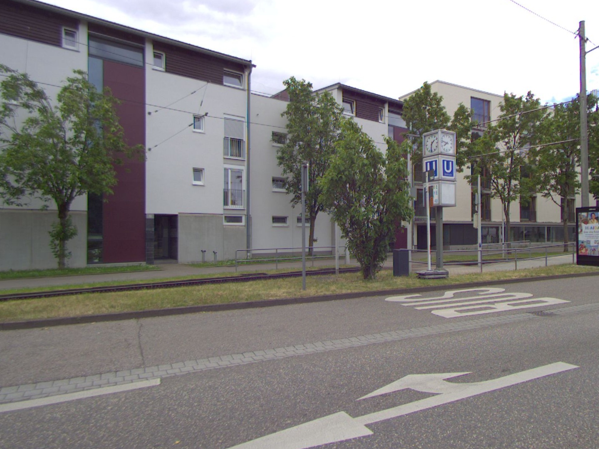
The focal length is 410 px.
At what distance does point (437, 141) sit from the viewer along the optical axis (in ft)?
42.4

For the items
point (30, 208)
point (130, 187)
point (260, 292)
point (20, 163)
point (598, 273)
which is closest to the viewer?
point (260, 292)

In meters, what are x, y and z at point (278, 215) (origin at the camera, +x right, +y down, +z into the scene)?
(-1.29, -0.55, 26.14)

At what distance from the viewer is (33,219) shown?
18445 mm

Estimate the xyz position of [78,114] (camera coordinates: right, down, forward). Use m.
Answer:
(-7.90, -3.83, 15.56)

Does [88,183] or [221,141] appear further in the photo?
[221,141]

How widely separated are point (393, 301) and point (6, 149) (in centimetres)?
1751

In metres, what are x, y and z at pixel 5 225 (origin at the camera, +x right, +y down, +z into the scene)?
(-11.97, 0.03, 17.92)

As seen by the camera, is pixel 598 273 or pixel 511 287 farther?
pixel 598 273

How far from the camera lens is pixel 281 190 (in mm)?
25875

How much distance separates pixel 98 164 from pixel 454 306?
44.7ft

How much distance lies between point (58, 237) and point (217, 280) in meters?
8.83

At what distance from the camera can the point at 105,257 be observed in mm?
19996

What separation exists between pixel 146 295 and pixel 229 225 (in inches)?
584

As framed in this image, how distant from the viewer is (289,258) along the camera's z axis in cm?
2132

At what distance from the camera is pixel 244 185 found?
78.4 feet

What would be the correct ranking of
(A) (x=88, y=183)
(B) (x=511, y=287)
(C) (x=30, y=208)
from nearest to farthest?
(B) (x=511, y=287)
(A) (x=88, y=183)
(C) (x=30, y=208)

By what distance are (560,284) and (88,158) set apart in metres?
16.5

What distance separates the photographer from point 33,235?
18459 mm

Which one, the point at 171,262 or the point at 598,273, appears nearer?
the point at 598,273

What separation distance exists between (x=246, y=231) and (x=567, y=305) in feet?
58.2

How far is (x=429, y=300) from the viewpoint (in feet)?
28.6

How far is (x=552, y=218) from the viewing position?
3777 cm
